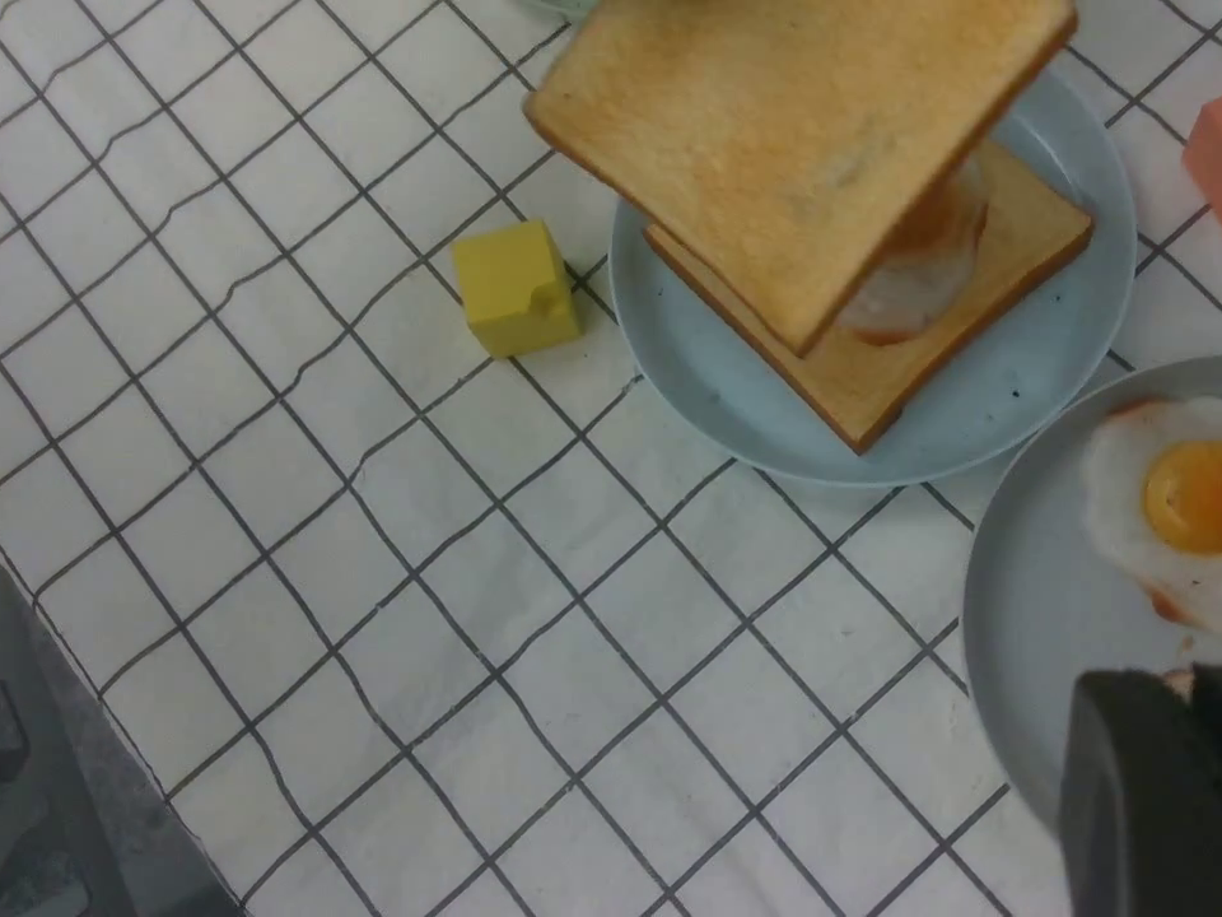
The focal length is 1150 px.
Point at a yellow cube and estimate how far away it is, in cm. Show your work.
Location: (511, 265)
Opposite edges: (499, 230), (530, 349)
Apparent span = √((530 - 499)² + (349 - 230)²) = 123 px
True span ≈ 4.4 cm
Distance from the camera = focal length · true span / apparent span = 1150 · 4.4 / 123 = 41.1 cm
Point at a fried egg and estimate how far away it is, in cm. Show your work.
Location: (1200, 520)
Opposite edges: (1198, 399), (1204, 629)
Apparent span = √((1204 - 1198)² + (629 - 399)²) = 230 px
True span ≈ 7.8 cm
Distance from the camera = focal length · true span / apparent span = 1150 · 7.8 / 230 = 39.0 cm
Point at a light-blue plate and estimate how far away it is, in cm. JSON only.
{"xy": [1015, 377], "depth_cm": 41.2}
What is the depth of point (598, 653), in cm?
40.6
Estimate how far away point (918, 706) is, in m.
0.39
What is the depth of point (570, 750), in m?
0.40
